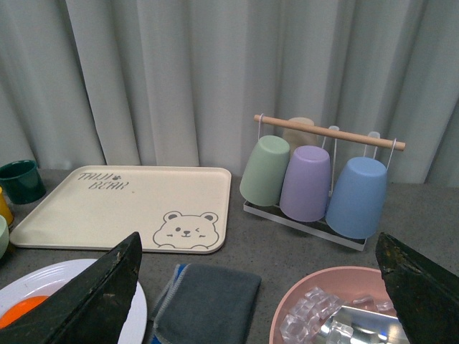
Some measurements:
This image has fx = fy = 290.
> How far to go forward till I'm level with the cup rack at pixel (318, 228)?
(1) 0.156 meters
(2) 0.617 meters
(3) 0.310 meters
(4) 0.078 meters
3
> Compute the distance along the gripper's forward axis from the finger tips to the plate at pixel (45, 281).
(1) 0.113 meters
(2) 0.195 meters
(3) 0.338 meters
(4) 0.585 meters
2
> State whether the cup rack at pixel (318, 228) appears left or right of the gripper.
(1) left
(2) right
2
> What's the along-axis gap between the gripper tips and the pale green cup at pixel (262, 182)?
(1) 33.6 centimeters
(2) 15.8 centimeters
1
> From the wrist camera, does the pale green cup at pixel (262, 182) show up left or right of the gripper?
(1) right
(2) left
1
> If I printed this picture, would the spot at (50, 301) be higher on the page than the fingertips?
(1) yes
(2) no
2
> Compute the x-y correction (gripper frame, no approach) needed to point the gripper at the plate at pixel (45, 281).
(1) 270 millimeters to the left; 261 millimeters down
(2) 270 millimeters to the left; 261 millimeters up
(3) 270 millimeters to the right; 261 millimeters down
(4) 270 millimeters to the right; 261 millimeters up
1
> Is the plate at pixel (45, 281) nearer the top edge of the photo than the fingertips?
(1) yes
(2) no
2
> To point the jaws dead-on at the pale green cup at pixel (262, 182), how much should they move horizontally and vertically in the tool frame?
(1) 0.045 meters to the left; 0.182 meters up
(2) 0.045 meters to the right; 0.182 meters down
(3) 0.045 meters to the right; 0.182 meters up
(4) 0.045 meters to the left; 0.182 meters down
2
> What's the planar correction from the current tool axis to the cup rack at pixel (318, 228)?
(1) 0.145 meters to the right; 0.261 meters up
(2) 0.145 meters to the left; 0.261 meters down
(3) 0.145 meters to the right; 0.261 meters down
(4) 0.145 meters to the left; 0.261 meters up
3
